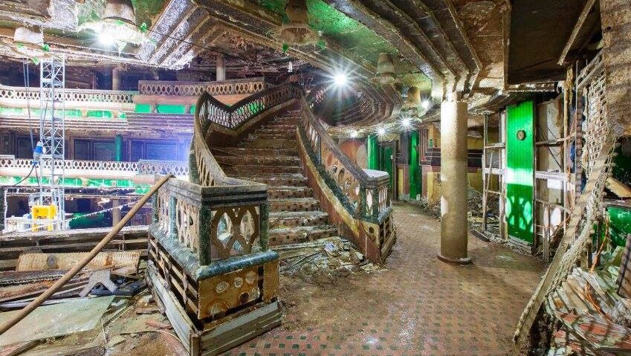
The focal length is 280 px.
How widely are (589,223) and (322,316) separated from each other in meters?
3.30

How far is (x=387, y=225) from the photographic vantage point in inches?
271

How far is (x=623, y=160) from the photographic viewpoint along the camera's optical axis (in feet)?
11.7

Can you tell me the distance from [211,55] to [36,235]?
1488 centimetres

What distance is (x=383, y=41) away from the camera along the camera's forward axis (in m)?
6.04

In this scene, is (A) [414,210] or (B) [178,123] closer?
(A) [414,210]

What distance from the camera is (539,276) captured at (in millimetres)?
5664

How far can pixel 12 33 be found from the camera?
23.9 feet

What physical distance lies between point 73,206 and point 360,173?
2934 cm

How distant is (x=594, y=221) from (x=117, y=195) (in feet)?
88.2

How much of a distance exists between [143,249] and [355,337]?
17.6 ft

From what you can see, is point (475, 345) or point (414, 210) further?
point (414, 210)

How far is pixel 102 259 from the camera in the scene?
588 centimetres

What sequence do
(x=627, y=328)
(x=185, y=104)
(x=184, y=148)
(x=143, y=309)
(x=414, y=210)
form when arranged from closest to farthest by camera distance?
(x=627, y=328)
(x=143, y=309)
(x=414, y=210)
(x=185, y=104)
(x=184, y=148)

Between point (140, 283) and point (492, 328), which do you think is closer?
point (492, 328)

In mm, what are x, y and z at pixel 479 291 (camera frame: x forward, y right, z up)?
(4812, 2849, -1973)

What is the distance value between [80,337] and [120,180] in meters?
20.2

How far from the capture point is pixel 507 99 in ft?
25.7

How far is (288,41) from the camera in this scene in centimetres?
493

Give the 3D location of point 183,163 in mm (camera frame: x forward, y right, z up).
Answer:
(17953, -8513, 962)

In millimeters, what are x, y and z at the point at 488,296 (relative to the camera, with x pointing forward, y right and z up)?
(4656, 2906, -1983)

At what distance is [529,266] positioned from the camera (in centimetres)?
633

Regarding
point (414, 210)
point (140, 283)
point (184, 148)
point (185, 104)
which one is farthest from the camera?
point (184, 148)
